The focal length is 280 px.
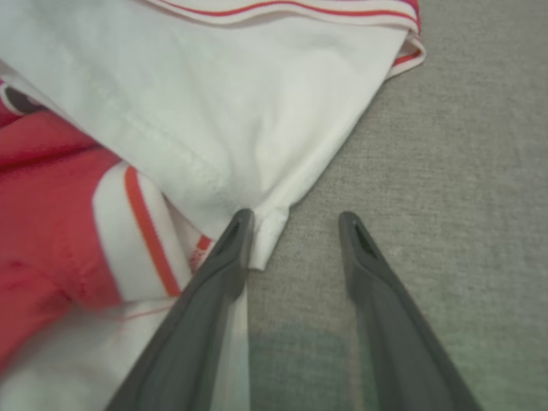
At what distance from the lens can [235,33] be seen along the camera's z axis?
0.123 m

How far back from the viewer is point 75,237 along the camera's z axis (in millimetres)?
75

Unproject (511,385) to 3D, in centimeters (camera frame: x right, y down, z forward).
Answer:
(6.4, 4.8, 6.7)

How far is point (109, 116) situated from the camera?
0.283 ft

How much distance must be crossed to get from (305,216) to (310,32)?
8.7 cm

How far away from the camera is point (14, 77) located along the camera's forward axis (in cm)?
8.4

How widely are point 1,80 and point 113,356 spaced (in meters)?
0.097

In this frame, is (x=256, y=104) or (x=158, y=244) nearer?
(x=158, y=244)

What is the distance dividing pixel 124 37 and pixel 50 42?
24 millimetres

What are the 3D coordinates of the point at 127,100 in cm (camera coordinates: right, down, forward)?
(-4.5, -3.3, 9.0)

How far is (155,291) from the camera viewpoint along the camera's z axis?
0.258ft

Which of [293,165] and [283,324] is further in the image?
[293,165]

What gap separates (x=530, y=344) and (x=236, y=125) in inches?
4.50

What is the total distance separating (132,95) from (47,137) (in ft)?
0.103

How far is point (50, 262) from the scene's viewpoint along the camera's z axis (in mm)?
74

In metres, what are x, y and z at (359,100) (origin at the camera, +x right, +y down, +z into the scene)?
(0.035, -0.043, 0.110)

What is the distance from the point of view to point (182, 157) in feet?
0.293

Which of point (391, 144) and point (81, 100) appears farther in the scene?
point (391, 144)

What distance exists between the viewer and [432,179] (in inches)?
3.76

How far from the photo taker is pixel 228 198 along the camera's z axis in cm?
9.4

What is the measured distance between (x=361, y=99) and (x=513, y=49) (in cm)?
9.4
